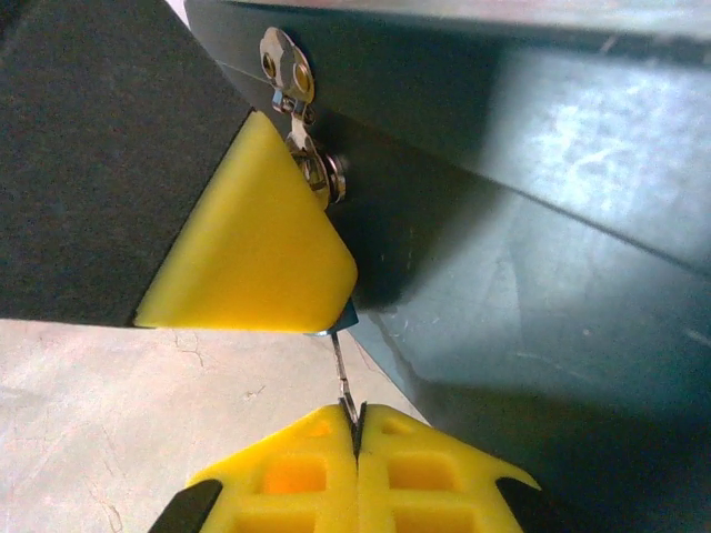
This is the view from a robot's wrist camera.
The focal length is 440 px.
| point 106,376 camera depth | 0.237 metres |
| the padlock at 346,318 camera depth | 0.098 metres |
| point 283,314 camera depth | 0.079 metres |
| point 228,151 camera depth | 0.064 metres |
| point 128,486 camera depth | 0.184 metres |
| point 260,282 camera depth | 0.072 metres |
